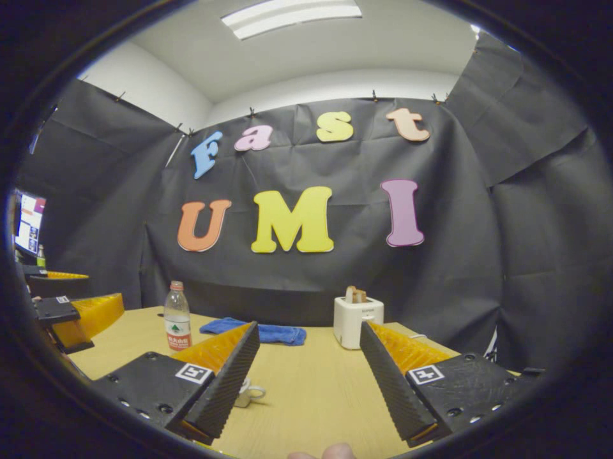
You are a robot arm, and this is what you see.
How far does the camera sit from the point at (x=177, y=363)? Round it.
About 6 centimeters.

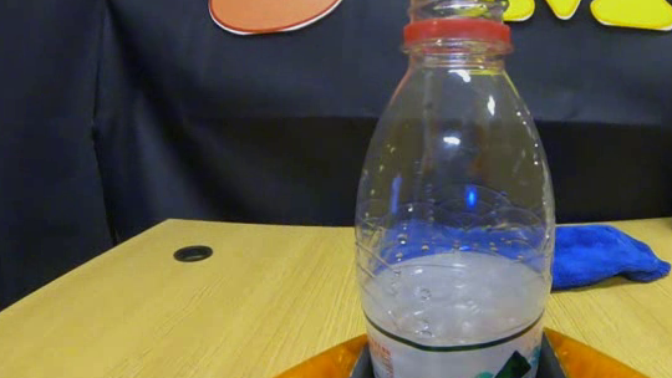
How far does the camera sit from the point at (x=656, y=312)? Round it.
About 23 centimeters.

